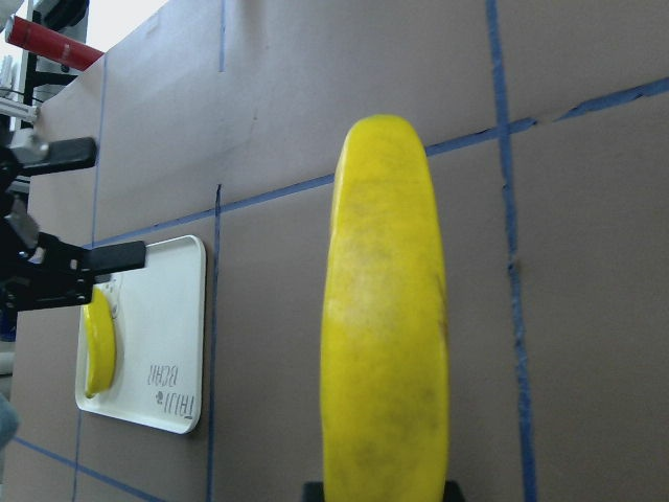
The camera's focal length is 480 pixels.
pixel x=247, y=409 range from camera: 22.6 in
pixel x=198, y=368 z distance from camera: 25.4 in
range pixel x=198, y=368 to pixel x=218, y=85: 15.8 in
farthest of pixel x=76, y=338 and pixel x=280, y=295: pixel x=76, y=338
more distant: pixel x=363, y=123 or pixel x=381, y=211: pixel x=363, y=123
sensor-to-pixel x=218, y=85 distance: 27.6 in
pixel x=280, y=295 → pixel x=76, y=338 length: 22.6 in
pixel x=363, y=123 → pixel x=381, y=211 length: 1.6 in
